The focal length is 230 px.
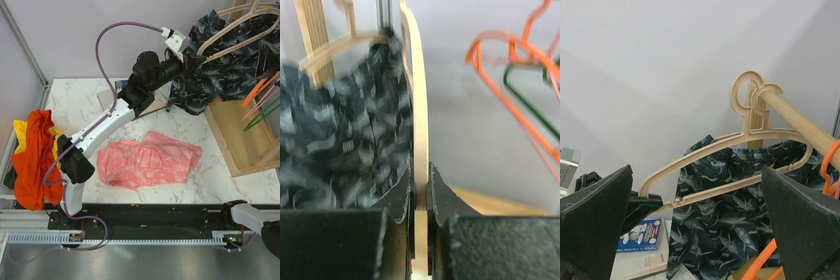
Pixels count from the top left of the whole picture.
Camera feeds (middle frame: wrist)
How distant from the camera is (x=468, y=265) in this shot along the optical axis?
29 millimetres

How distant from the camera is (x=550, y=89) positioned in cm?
48.4

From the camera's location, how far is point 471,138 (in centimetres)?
65.5

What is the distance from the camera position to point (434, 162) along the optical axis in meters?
0.772

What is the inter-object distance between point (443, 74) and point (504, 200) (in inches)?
15.28

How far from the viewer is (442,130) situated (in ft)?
2.263

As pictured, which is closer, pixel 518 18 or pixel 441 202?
pixel 441 202

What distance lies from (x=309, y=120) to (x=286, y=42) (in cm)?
20.6

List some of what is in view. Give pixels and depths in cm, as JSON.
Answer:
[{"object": "thin beige bar", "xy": [419, 116], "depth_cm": 10.5}]

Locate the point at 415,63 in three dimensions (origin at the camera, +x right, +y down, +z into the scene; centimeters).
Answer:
(-0.2, -4.0, 11.9)

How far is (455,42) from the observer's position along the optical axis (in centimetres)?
54.7

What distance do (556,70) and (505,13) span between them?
29.5 centimetres

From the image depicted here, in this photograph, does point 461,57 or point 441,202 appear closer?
point 441,202

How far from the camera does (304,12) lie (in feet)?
1.220

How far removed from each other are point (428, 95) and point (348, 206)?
364mm

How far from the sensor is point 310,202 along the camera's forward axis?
1.187 ft

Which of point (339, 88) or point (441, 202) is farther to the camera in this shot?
point (339, 88)

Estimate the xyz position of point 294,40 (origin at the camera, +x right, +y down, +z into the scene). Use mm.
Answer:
(-231, -184, 424)
